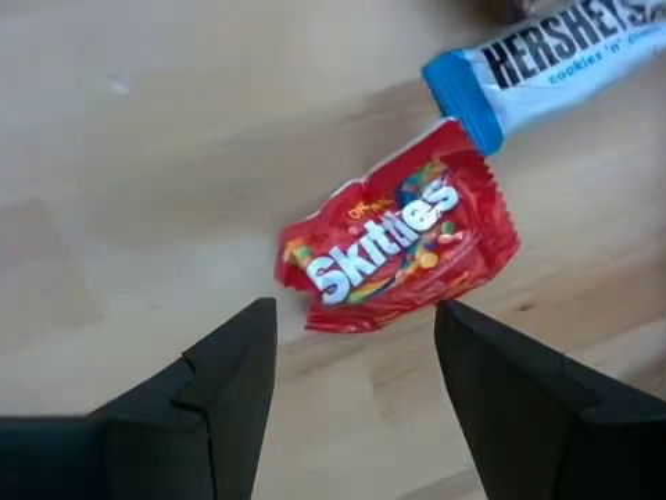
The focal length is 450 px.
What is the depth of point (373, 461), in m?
0.20
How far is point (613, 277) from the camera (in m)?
0.18
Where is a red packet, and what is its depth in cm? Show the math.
Location: (407, 240)
Edges: (312, 299), (493, 182)
Span in pixels = √((493 − 312)² + (299 − 182)²) = 216 px
Physical span ≈ 6.7 cm
Distance = focal length × physical span ÷ span in pixels = 450 × 6.7 ÷ 216 = 14.0 cm
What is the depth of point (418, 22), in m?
0.13
